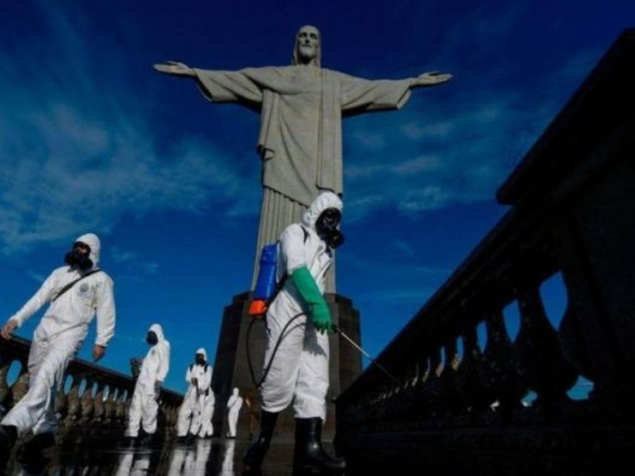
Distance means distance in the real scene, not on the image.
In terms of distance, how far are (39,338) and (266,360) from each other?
7.58 feet

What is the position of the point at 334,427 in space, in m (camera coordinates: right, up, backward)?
(0.32, -3.63, -8.50)

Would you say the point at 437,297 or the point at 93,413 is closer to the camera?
the point at 437,297

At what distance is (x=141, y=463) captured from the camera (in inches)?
133

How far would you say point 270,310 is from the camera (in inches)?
141

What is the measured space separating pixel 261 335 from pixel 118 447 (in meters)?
3.11

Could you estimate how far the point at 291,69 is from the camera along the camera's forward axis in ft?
38.8

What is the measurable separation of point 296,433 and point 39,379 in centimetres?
224

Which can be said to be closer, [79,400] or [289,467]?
[289,467]

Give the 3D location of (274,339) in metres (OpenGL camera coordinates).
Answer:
(-0.34, -0.79, -3.48)

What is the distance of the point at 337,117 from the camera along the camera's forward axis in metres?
11.2

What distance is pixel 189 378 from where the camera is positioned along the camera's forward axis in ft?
41.3

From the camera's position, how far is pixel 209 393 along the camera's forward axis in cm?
1315

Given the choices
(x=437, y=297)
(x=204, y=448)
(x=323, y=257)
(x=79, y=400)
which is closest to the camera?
(x=437, y=297)

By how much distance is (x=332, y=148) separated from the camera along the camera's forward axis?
35.4ft

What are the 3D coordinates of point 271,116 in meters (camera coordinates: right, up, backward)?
(-1.13, 3.00, -10.95)

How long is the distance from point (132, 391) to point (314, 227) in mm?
10816

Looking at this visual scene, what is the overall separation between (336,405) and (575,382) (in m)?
7.18

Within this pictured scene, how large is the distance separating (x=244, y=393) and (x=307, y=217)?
229 inches

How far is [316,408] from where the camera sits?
3251 millimetres

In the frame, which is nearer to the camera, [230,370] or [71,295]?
[71,295]

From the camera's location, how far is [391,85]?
1202 centimetres

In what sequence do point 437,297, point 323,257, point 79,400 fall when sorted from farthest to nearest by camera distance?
point 79,400, point 323,257, point 437,297
